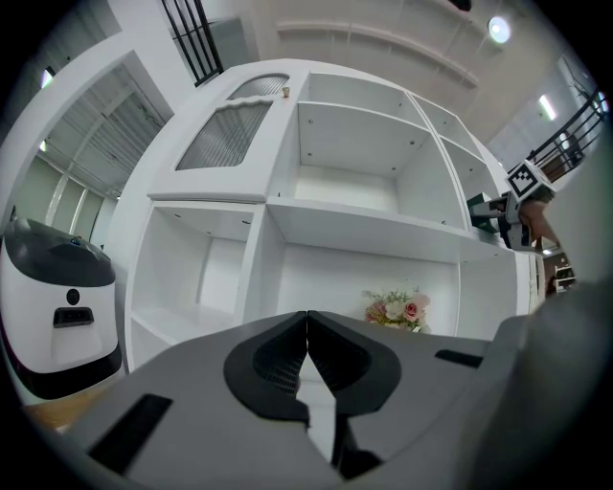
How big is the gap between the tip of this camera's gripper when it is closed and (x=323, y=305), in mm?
321

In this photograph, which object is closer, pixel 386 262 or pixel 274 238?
pixel 274 238

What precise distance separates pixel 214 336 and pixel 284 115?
37.8 cm

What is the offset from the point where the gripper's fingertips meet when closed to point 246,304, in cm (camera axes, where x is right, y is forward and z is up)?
(-8.9, 7.0, -3.1)

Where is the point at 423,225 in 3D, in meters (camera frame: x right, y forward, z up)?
(0.198, 0.203, 0.030)

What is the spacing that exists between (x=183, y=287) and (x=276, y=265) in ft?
0.95

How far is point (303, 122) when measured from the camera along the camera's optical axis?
344 mm

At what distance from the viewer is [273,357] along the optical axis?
6.6cm

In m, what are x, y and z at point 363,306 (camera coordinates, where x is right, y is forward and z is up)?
(0.173, 0.398, -0.192)

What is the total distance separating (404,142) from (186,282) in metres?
0.78

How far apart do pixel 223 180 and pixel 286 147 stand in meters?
0.16

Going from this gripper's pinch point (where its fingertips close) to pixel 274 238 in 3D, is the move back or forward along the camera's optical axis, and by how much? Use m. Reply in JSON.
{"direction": "forward", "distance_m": 0.180}

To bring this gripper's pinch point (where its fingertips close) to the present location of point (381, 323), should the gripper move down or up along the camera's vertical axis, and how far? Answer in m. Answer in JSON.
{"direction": "down", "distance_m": 0.111}

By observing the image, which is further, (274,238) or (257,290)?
(274,238)

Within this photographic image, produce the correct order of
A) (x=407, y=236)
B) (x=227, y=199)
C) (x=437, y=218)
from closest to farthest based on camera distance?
1. (x=227, y=199)
2. (x=407, y=236)
3. (x=437, y=218)

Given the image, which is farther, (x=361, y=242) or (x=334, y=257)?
(x=334, y=257)

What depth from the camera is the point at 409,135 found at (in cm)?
31.1

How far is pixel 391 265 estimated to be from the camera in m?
0.43

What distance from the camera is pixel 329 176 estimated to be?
1.664 ft

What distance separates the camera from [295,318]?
3.71 inches

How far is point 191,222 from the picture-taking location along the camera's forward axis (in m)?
0.30

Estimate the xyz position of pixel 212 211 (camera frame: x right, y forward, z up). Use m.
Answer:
(-0.161, 0.219, 0.055)

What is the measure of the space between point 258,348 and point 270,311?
0.976ft

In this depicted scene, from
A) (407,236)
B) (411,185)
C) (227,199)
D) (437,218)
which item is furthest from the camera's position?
(411,185)

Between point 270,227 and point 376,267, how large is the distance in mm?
351

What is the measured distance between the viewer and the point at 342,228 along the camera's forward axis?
0.27 meters

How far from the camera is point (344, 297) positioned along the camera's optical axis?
0.41 metres
